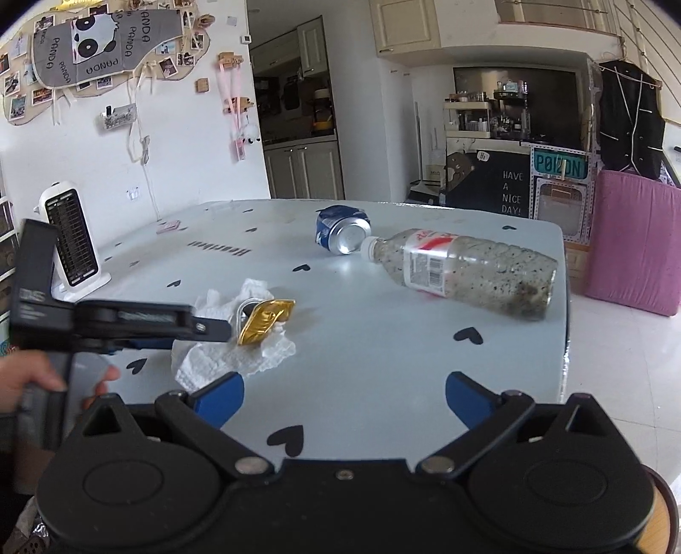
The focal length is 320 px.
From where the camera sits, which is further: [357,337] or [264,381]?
[357,337]

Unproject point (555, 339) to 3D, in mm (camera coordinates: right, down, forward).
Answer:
(188, 40, 241)

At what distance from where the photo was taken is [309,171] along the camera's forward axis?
2589mm

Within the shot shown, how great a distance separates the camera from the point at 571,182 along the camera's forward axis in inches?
57.04

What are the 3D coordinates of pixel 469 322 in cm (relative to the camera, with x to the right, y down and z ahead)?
(11.5, 2.5, 28.4)

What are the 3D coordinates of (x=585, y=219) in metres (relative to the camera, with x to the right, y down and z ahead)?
(1.449, -0.467, 1.493)

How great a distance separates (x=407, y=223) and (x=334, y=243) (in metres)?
0.186

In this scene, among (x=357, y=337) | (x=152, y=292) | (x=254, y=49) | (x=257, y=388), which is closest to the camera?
(x=257, y=388)

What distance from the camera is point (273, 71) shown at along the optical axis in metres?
2.540

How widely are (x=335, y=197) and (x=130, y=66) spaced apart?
1973 millimetres

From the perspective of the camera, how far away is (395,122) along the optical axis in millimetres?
2090

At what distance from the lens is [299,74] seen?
90.68 inches

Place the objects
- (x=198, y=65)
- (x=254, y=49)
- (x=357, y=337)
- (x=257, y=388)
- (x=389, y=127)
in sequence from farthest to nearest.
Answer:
(x=254, y=49), (x=389, y=127), (x=198, y=65), (x=357, y=337), (x=257, y=388)

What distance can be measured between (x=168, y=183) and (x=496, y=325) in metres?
1.214

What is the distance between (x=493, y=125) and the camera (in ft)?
5.655

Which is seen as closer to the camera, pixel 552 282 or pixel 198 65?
pixel 552 282

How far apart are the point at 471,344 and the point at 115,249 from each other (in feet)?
3.168

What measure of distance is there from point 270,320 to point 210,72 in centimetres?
129.9

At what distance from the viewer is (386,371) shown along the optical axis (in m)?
0.243

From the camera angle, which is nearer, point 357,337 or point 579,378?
point 357,337

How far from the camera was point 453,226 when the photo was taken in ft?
1.755

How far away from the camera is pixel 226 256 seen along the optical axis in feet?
1.730

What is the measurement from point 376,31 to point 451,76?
680 millimetres
